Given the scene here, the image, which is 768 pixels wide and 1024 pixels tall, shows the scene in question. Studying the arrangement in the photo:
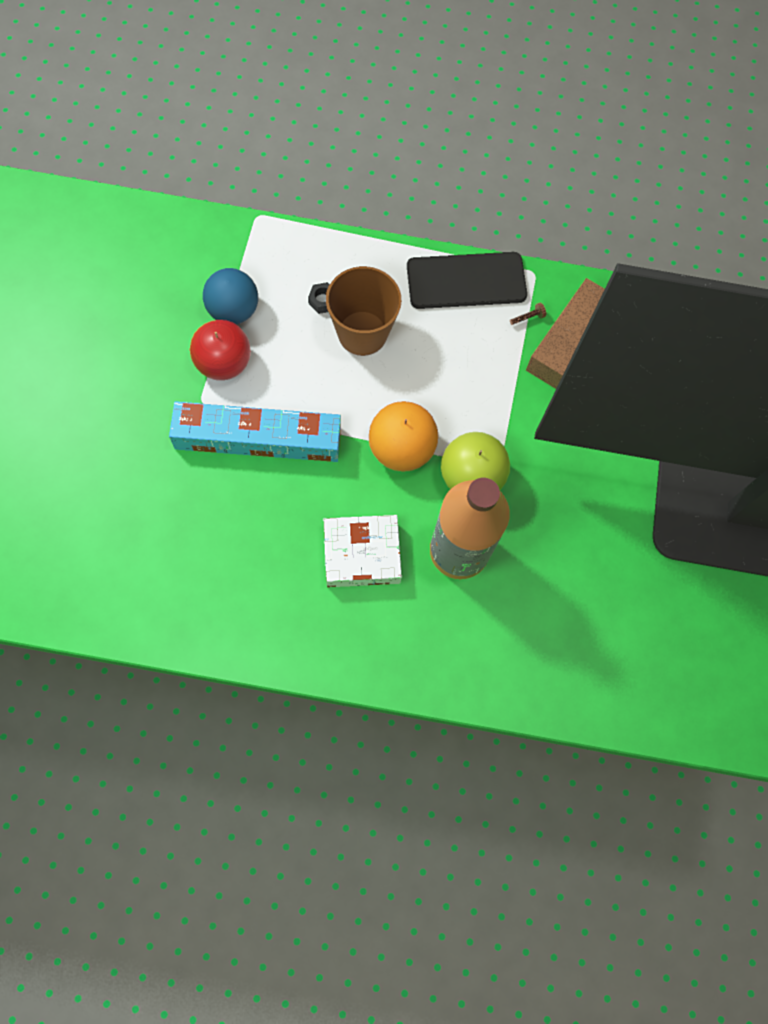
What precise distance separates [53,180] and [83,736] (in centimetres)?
98.3

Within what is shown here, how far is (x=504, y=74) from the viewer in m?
2.24

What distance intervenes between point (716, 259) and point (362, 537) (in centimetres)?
140.6

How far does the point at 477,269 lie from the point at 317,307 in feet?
0.69

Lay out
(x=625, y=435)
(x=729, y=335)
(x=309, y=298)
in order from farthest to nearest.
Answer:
(x=309, y=298), (x=625, y=435), (x=729, y=335)

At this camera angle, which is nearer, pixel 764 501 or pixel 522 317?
pixel 764 501

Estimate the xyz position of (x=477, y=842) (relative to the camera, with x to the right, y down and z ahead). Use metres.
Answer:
(0.167, 0.589, 1.716)

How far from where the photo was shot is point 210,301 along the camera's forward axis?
3.712ft

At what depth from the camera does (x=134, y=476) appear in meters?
1.12

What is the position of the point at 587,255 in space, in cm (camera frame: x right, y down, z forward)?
(44.4, -55.9, 210.1)

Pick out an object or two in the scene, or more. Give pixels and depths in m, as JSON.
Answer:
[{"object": "bottle", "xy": [469, 528], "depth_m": 0.946}, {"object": "nut", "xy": [314, 294], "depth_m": 1.181}]

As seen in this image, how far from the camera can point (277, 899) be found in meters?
1.67

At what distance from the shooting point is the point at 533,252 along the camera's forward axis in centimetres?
209.8

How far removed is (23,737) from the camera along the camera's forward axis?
1.74m

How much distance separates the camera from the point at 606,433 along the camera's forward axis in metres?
1.01

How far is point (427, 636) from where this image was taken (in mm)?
1072

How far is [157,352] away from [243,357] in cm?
12.2

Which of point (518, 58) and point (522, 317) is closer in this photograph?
point (522, 317)
